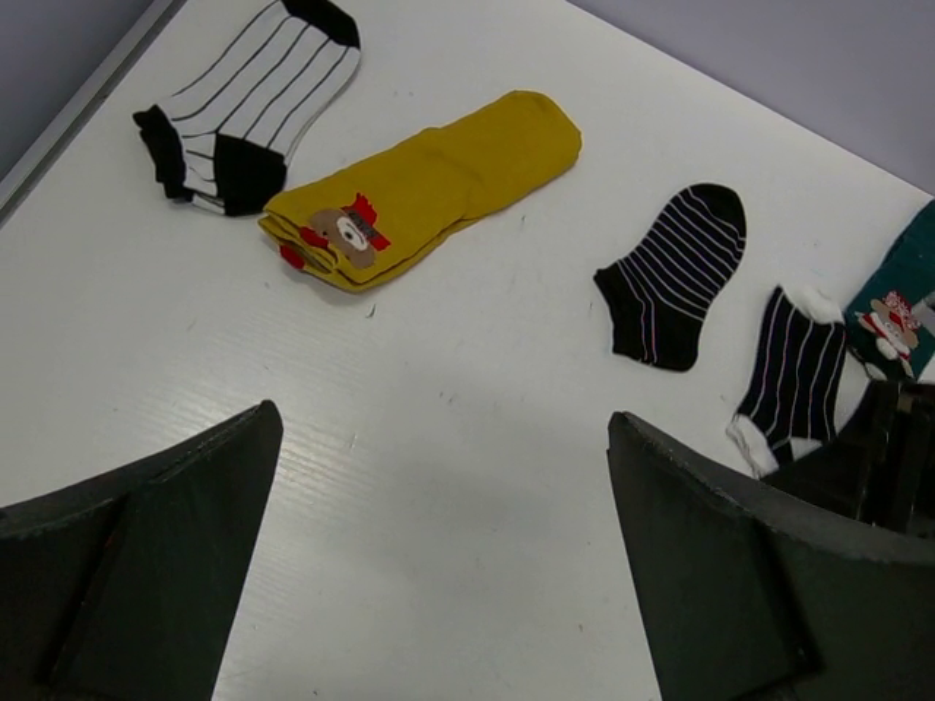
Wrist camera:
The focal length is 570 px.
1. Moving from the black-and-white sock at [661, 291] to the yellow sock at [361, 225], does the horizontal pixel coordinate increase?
no
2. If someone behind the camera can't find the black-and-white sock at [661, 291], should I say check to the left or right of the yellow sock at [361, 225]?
right
